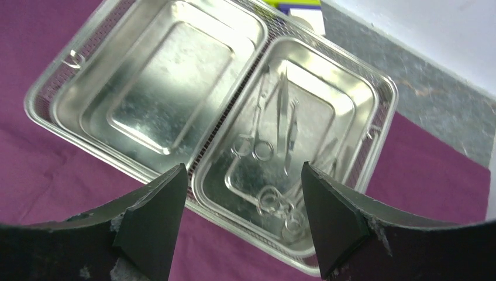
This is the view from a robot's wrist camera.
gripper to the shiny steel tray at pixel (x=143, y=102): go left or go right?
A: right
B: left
B: left
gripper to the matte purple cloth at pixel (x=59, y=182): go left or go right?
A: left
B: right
A: left
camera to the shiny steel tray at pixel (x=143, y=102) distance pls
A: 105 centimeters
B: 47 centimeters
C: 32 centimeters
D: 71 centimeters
C: 32 centimeters
